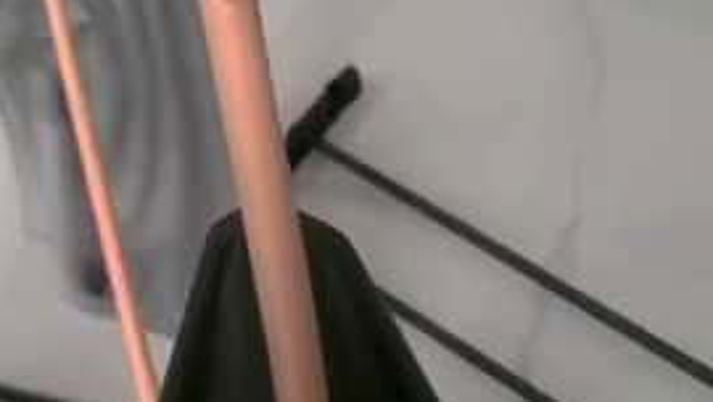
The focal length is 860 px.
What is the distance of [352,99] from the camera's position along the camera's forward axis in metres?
1.286

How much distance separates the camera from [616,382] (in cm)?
110.3

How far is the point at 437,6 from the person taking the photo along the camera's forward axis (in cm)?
137.3

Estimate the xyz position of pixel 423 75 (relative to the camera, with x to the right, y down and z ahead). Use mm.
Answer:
(92, -185, 1314)

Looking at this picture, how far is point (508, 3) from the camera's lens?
1.374 meters

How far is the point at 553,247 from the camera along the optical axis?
3.896 feet

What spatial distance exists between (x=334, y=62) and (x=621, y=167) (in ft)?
1.422

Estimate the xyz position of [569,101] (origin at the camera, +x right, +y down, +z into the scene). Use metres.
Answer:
(0.292, -0.139, 1.295)

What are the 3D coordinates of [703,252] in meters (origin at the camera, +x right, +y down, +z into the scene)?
(0.438, 0.069, 1.189)

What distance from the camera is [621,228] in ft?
3.947

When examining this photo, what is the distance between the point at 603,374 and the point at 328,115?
50.4 cm

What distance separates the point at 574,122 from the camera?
127.9cm

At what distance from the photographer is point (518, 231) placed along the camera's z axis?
1.197 m

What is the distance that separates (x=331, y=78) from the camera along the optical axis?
1.267 meters

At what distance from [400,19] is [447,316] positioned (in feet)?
1.586

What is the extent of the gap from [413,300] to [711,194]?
1.389 ft

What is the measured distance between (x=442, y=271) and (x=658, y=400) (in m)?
0.301
